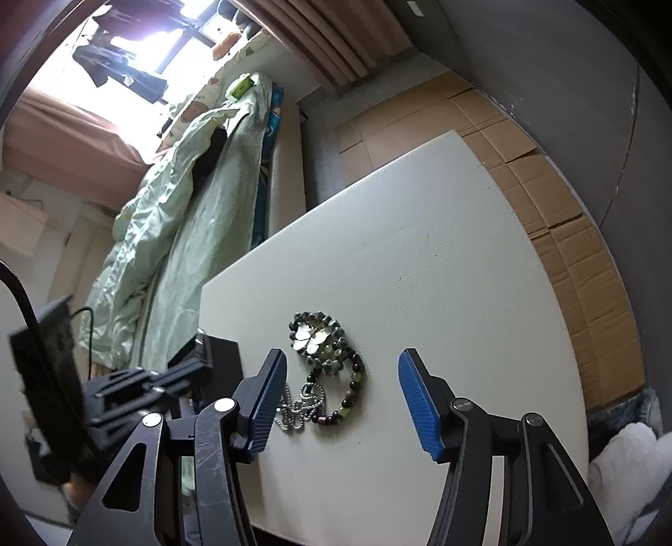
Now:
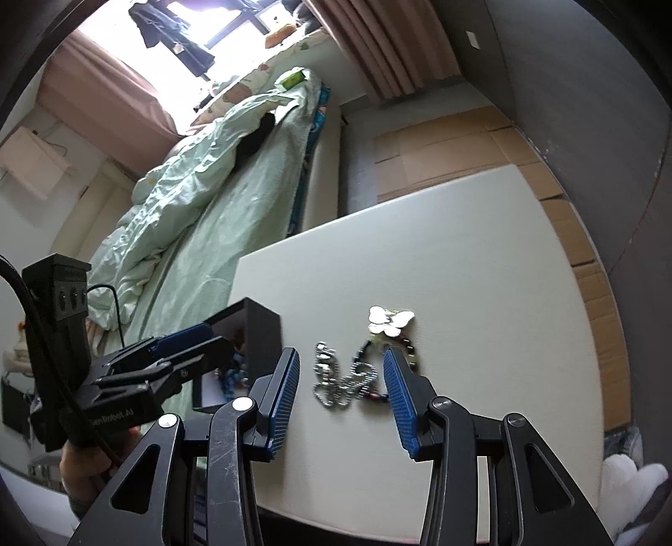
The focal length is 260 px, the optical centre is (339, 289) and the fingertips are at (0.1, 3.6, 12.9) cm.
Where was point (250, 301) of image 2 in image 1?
[202, 336]
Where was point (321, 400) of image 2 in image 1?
[279, 424]
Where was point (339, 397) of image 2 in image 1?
[293, 421]
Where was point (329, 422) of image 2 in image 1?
[289, 445]
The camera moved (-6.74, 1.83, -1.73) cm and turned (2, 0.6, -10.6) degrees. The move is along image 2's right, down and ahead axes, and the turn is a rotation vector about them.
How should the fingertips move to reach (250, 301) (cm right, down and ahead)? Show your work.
In image 1: (202, 336)
Lens distortion: too large to triangulate
Depth ≈ 27.3 cm
Right of the camera ≈ -9.9 cm
Down from the camera ≈ 1.3 cm
Offset = (right, down, depth) - fingertips = (-9.9, 1.3, 27.3) - (0.1, 3.6, 12.9) = (-10.0, -2.3, 14.4) cm
If I closed now, would that point be between the fingertips? no
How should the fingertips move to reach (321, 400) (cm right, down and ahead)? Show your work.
In image 1: (279, 424)
Lens distortion: too large to triangulate
Depth ≈ 23.8 cm
Right of the camera ≈ -1.8 cm
Down from the camera ≈ 10.9 cm
Offset = (right, down, depth) - fingertips = (-1.8, 10.9, 23.8) - (0.1, 3.6, 12.9) = (-1.9, 7.3, 10.9) cm
If I closed now, would that point be between the fingertips? no
